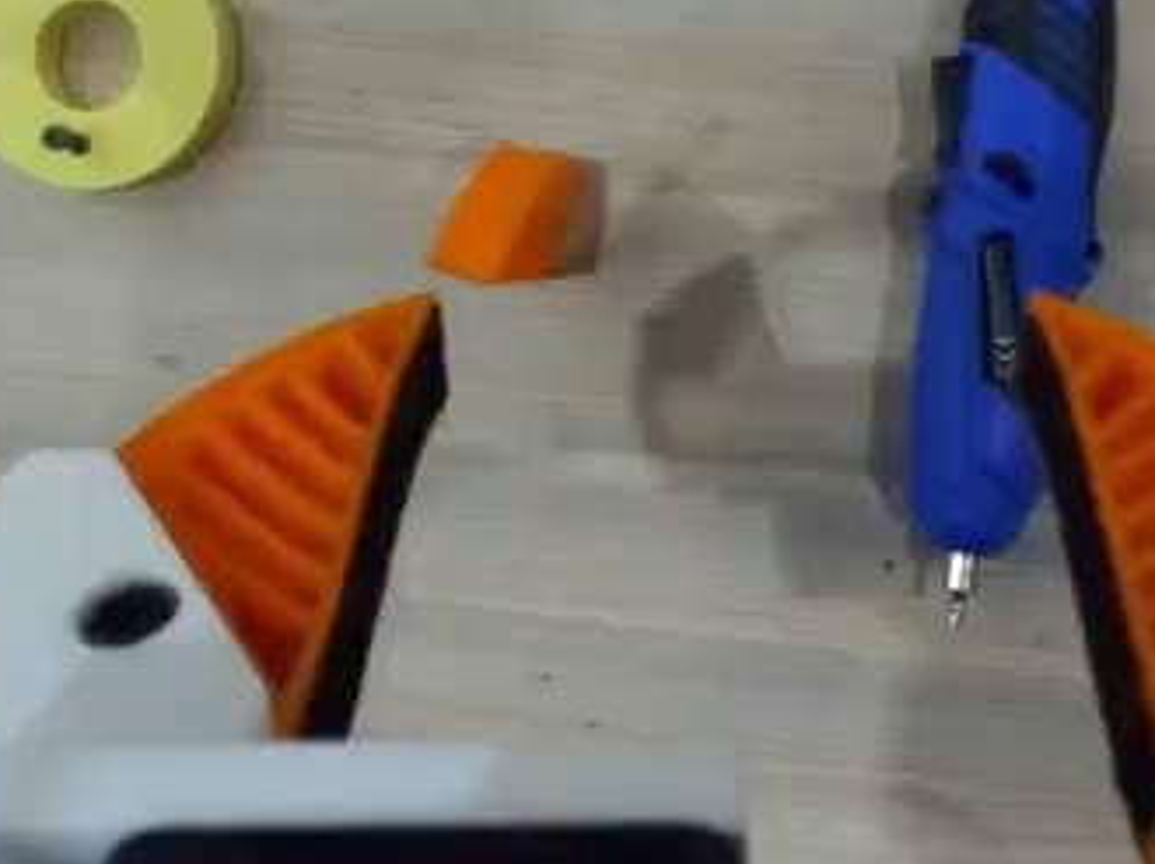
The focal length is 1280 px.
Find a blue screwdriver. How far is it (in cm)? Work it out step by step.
Position in the image: (1023, 85)
Opposite edges: (926, 249), (1097, 261)
Span in pixels = √((1097 - 926)² + (261 - 249)²) = 171 px
Actual span ≈ 5.0 cm
Distance = focal length × actual span / span in pixels = 1280 × 5.0 / 171 = 37.4 cm
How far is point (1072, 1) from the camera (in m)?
0.37
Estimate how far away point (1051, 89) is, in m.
0.37
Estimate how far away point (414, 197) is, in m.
0.42
